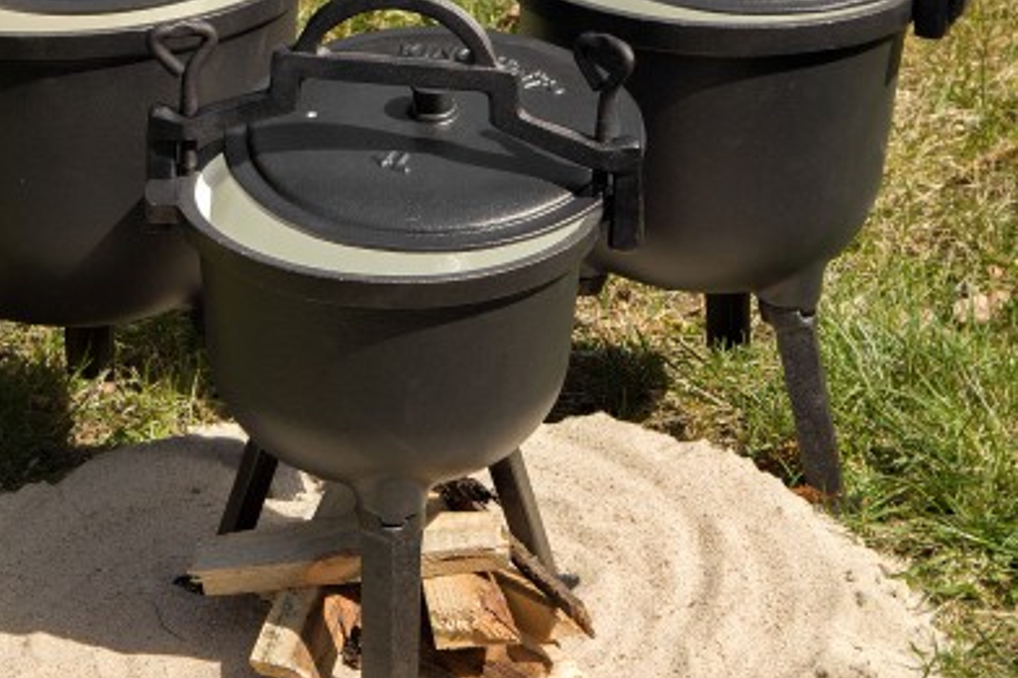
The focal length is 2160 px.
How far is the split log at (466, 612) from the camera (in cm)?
295.1
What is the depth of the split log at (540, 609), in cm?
304.1
